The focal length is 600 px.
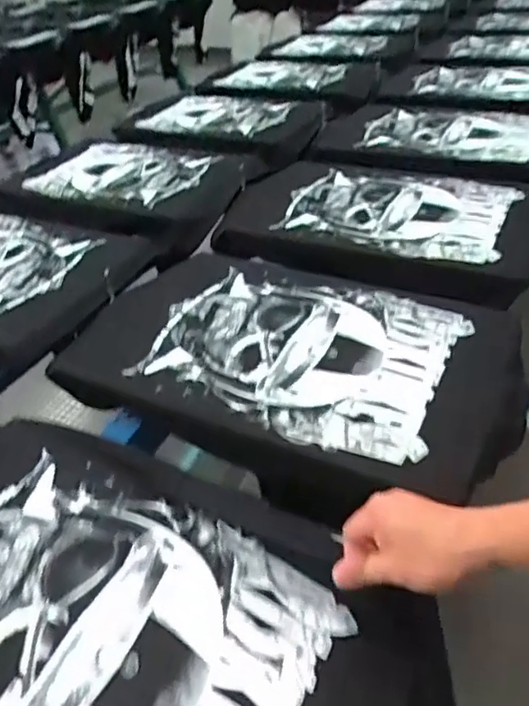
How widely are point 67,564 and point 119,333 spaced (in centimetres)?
46.8

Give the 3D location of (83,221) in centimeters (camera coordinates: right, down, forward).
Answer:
(-48.6, -35.3, 156.3)

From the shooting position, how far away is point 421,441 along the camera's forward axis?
77.3 cm

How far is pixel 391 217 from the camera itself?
1.332 m

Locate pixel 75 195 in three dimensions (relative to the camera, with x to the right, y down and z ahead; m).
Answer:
(-0.482, -0.402, 1.487)

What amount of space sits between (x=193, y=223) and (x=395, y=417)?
858 mm

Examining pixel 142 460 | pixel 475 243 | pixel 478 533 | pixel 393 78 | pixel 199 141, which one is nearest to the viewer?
pixel 478 533

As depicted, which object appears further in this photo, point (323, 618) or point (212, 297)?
point (212, 297)

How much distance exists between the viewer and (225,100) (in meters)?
2.086

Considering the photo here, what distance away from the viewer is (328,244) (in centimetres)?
121.2

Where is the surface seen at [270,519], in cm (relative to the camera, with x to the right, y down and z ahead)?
(0.6, 17.9, 65.5)

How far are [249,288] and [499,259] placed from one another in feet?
1.551

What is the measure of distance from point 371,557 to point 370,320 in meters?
0.514

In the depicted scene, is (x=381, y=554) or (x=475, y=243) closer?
(x=381, y=554)

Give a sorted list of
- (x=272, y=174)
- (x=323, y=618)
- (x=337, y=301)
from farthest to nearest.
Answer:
(x=272, y=174), (x=337, y=301), (x=323, y=618)

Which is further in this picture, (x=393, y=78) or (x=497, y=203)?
(x=393, y=78)

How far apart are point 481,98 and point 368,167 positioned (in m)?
0.845

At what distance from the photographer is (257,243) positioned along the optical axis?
123.7 cm

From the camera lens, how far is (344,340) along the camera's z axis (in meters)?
0.945

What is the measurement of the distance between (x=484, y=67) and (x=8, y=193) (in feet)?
5.858

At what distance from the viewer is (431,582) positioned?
497 millimetres

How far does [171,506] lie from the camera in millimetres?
713

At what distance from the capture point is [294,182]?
1.457 m
